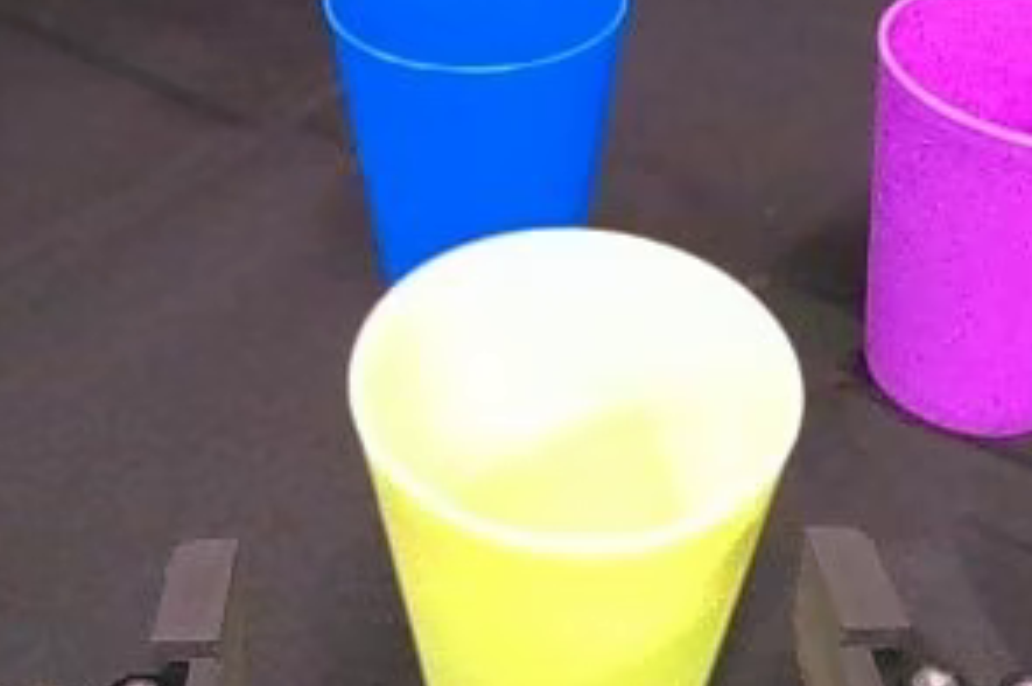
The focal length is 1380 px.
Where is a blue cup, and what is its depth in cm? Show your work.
Pixel: (470, 82)
Endpoints: (348, 116), (619, 58)
Span in the image = √((619 - 348)² + (116 - 58)²) = 277 px
Physical span ≈ 5.7 cm
Distance = focal length × physical span / span in the image = 1380 × 5.7 / 277 = 28.4 cm
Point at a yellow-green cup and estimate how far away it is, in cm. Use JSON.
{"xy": [571, 505], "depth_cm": 23.7}
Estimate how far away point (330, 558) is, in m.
0.270
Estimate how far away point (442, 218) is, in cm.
29.1
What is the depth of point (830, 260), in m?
0.342
